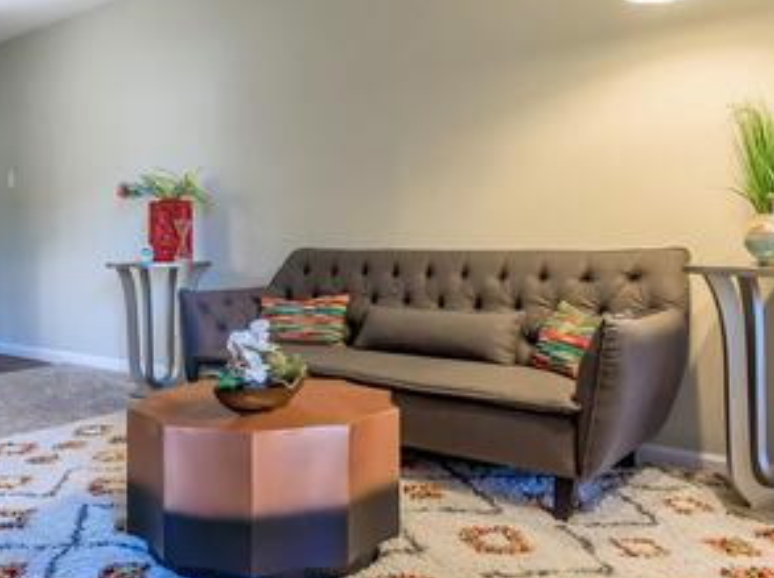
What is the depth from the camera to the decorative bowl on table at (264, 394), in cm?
205.6
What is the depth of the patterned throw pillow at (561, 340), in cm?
287.1
